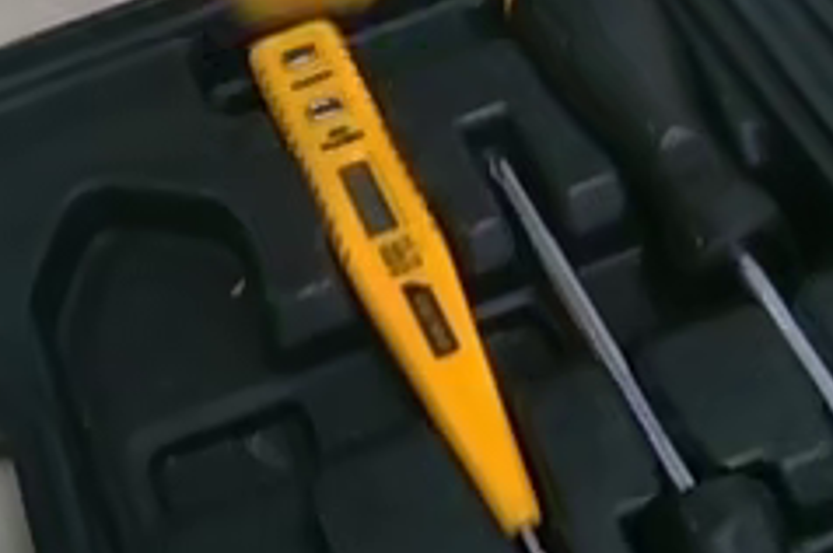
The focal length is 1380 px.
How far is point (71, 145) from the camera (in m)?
0.259
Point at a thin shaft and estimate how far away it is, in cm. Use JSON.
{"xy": [761, 288], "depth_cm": 22.3}
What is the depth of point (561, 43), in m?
0.250
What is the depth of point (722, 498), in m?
0.201
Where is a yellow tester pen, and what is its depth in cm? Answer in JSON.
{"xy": [390, 243], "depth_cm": 23.7}
